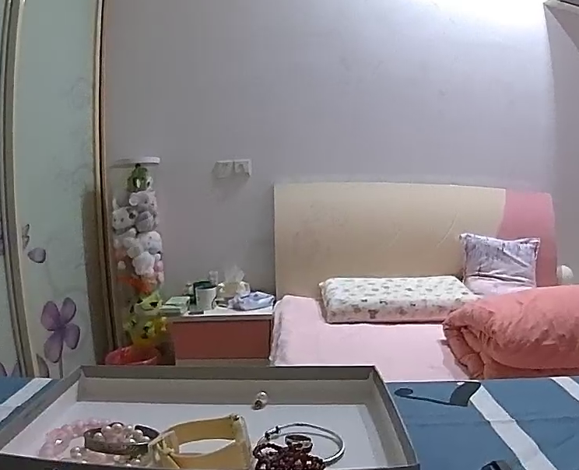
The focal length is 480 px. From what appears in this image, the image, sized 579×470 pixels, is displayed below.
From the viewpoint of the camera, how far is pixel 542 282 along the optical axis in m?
2.280

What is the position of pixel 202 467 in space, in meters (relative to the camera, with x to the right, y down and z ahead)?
(-0.063, 0.167, 0.316)

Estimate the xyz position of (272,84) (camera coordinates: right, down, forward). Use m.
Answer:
(-0.080, -0.772, 2.371)

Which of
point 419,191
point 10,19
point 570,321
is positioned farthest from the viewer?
point 419,191

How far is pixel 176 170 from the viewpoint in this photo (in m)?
2.388

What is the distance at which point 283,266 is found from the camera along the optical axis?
2330 millimetres

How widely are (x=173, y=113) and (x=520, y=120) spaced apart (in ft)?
5.981

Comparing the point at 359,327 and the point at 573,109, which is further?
the point at 573,109

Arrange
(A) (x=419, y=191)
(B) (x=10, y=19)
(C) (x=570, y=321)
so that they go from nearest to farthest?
(C) (x=570, y=321) → (B) (x=10, y=19) → (A) (x=419, y=191)

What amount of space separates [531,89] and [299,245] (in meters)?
1.571

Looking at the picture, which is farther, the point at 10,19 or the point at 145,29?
the point at 145,29

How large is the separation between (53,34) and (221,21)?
88.6cm

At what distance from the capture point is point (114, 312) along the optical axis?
236.4cm

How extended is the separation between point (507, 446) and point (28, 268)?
172.1 centimetres

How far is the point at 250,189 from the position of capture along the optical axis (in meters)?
2.389

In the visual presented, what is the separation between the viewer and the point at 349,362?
146.5 cm

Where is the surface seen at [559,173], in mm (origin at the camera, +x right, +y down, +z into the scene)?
(1484, -407, 2368)

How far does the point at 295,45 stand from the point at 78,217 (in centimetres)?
136.4

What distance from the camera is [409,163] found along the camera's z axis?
93.64 inches

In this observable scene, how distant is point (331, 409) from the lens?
0.450m

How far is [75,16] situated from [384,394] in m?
2.322

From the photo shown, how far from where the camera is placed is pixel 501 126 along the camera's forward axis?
2.366 metres

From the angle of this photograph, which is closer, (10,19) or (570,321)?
(570,321)
